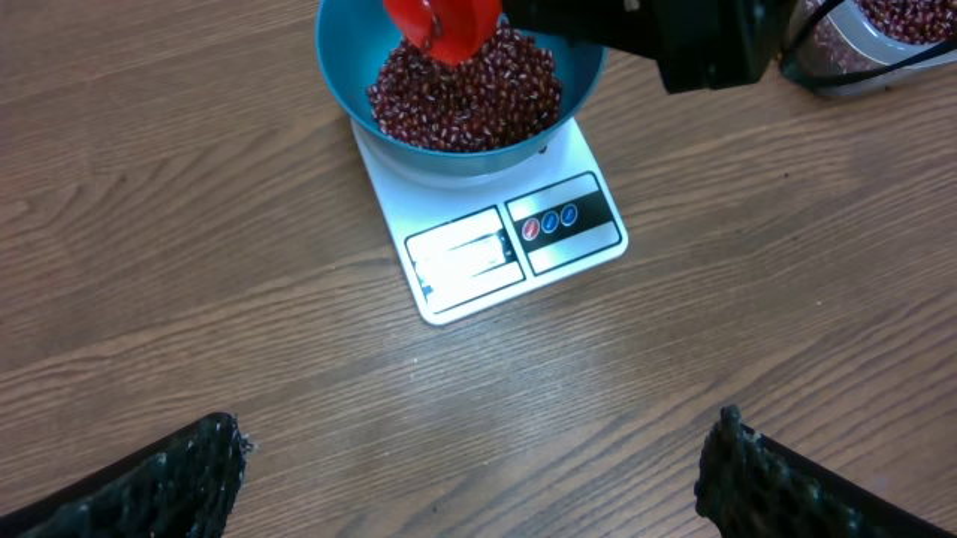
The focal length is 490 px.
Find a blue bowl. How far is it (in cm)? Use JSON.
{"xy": [356, 32], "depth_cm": 30.6}
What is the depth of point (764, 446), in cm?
7.9
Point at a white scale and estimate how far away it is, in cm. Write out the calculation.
Pixel: (503, 233)
Endpoints: (389, 227), (591, 152)
Span in the image = sqrt((591 - 389)^2 + (227 - 152)^2) = 215 px
Physical span: about 15.1 cm
Distance from the camera = focal length * physical span / span in the image = 490 * 15.1 / 215 = 34.4 cm
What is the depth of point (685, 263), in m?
0.348
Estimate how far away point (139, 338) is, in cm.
32.6
